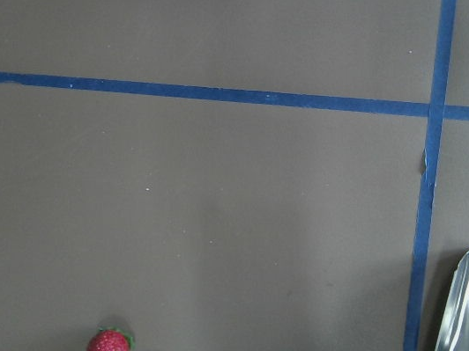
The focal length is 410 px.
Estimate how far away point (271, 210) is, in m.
0.317
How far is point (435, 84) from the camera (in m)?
0.296
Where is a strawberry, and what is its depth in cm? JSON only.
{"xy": [111, 338], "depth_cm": 33.2}
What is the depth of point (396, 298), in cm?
30.6
